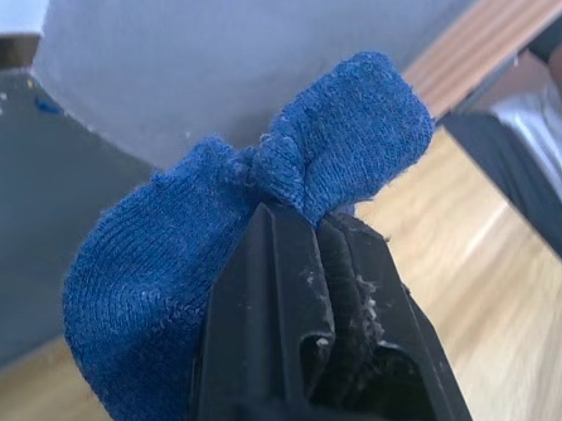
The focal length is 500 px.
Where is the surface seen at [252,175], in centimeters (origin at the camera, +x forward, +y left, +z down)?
(10.4, 0.6, -0.7)

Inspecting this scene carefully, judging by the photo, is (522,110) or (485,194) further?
(522,110)

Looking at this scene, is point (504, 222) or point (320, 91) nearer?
point (320, 91)

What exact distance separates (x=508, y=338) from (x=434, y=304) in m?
0.06

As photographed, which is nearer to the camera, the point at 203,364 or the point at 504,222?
the point at 203,364

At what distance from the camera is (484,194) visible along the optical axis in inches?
18.51

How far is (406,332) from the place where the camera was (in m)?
0.07

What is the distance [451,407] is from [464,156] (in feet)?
1.57

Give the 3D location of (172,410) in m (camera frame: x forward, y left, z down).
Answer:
(0.092, 0.020, 0.037)

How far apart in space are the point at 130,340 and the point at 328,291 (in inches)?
1.69

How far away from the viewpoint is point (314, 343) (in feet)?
0.20

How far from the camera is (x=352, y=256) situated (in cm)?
8.0

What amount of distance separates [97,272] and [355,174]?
0.06m

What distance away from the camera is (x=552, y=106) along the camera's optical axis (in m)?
0.93

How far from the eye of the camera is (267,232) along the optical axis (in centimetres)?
8.3

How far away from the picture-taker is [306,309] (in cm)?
6.5

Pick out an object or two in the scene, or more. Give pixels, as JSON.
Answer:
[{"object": "blue sock", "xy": [235, 231]}]

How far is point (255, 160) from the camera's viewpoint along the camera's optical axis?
10.4 cm
